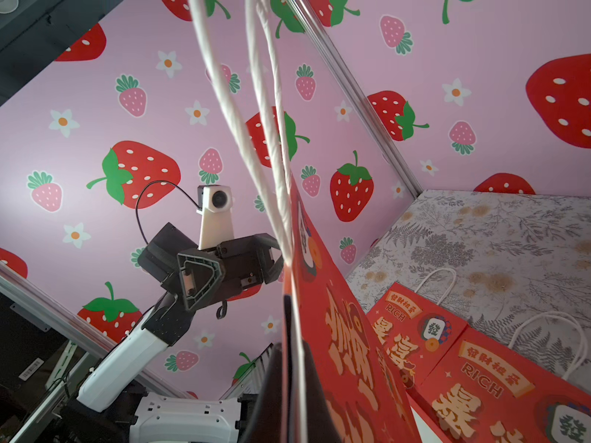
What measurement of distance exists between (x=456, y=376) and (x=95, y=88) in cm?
97.4

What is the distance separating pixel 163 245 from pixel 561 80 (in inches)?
27.10

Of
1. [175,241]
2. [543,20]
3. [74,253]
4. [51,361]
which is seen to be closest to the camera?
[175,241]

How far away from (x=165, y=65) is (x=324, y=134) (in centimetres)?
48.2

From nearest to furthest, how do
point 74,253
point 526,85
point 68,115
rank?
point 526,85 < point 68,115 < point 74,253

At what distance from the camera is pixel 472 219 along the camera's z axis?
2.159 ft

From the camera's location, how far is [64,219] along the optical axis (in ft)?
2.050

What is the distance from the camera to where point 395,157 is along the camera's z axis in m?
0.866

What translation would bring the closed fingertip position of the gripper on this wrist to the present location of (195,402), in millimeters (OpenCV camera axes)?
(-190, 276, 383)

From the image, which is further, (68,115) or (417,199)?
(417,199)

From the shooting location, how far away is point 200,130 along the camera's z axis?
2.264 feet

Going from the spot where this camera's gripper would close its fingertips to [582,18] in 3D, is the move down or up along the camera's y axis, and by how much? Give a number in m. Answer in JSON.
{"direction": "up", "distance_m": 0.319}

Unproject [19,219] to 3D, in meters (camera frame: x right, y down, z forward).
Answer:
(-0.685, -0.004, 0.597)

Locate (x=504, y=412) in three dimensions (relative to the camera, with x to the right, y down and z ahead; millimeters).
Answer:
(304, 260, 374)

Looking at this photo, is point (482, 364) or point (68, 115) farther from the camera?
point (68, 115)

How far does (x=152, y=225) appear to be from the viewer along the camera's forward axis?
0.689m

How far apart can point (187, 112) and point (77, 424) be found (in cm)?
65.1

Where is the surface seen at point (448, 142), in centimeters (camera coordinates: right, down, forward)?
(41.4, -20.0, 67.8)

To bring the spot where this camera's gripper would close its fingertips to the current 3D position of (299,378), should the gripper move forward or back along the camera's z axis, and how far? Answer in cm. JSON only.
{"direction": "back", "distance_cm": 2.4}

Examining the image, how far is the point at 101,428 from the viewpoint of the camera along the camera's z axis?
399mm

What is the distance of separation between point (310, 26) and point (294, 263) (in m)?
0.828

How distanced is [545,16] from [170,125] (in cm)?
77.9

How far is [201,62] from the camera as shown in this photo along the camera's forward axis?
0.665m

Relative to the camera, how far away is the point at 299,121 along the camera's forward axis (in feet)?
2.524

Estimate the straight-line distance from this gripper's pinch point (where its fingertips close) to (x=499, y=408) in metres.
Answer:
0.466

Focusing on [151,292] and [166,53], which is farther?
[151,292]

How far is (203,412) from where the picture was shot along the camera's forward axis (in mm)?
465
